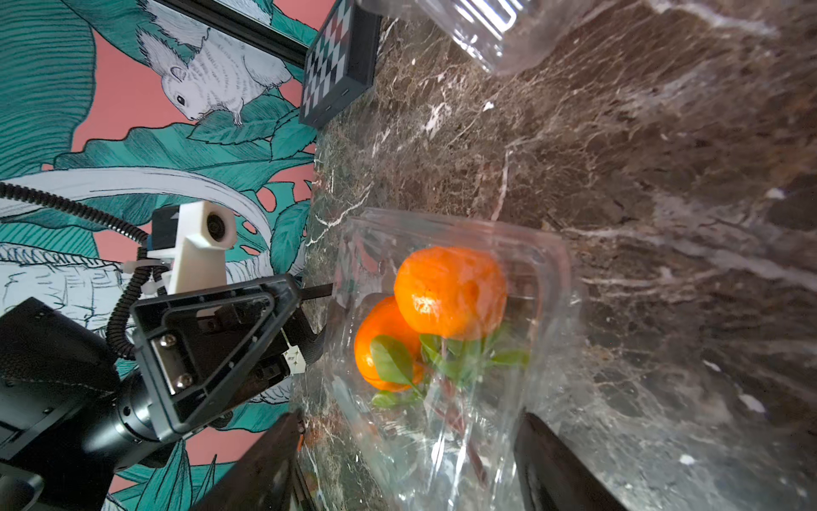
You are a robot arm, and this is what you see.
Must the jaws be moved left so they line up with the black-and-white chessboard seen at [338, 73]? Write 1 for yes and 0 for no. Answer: 1
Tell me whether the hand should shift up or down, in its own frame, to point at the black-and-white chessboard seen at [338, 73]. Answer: up
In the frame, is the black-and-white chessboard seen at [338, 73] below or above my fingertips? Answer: above
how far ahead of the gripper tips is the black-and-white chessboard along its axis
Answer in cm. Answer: 37.7
